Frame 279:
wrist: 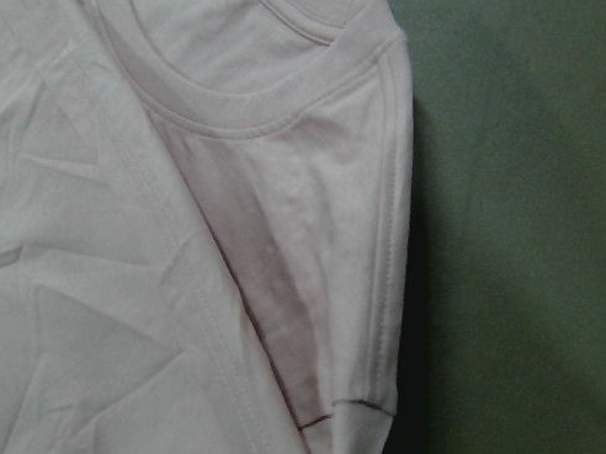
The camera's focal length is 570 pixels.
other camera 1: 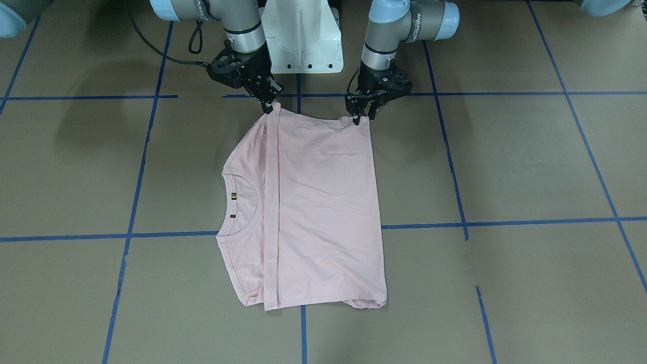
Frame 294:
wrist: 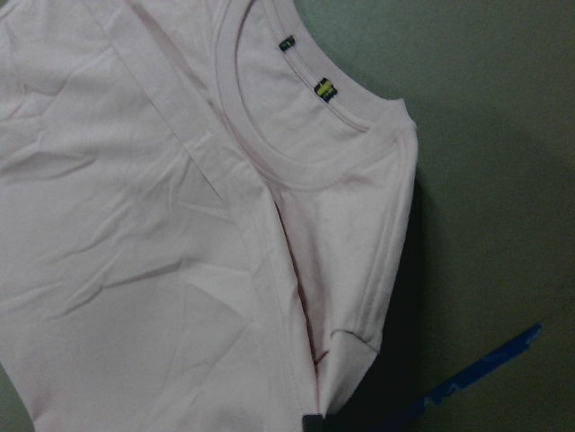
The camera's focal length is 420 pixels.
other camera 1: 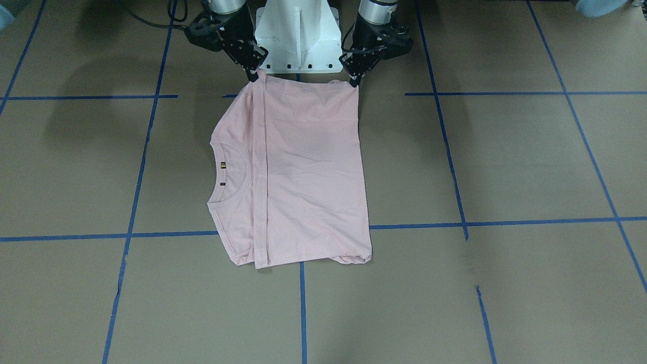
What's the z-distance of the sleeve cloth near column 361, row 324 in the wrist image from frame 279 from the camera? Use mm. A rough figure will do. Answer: That's 175 millimeters.
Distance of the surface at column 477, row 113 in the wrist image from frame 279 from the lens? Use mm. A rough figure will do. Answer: It's about 231 millimeters away.
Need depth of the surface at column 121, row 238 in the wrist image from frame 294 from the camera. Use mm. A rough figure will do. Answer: Approximately 332 millimeters.
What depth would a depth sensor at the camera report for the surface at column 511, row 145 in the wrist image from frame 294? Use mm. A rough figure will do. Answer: About 273 millimeters.
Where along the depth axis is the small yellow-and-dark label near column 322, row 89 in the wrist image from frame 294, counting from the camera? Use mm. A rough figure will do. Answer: Maybe 301 millimeters.
